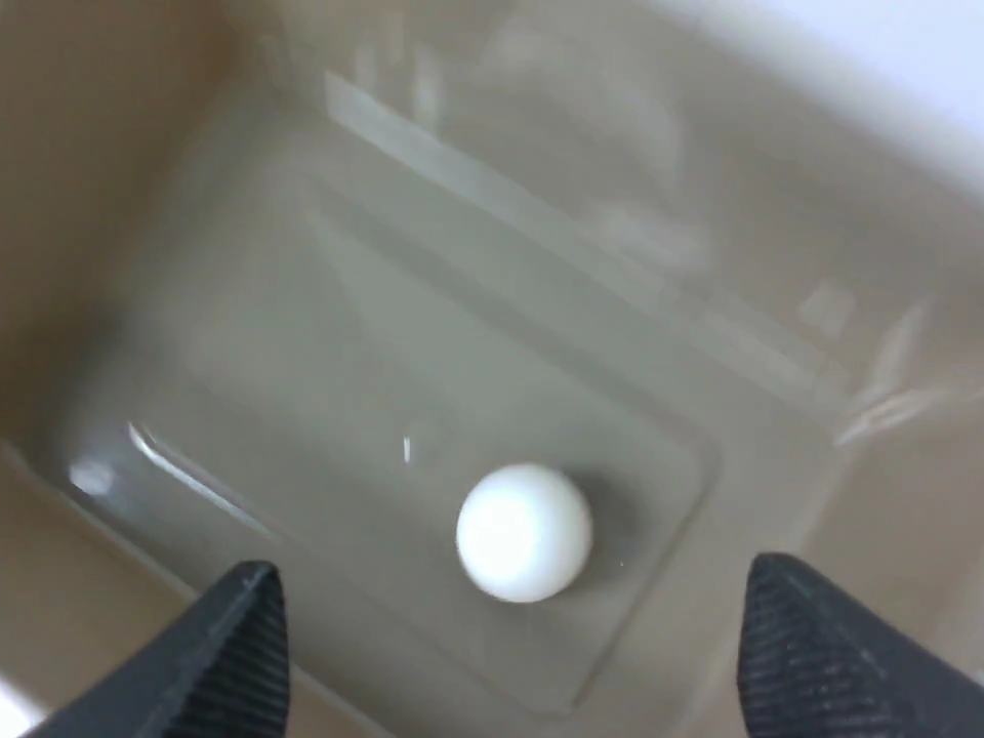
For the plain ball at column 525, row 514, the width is 3.6 cm.
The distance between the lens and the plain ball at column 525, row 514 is 24.1 cm.
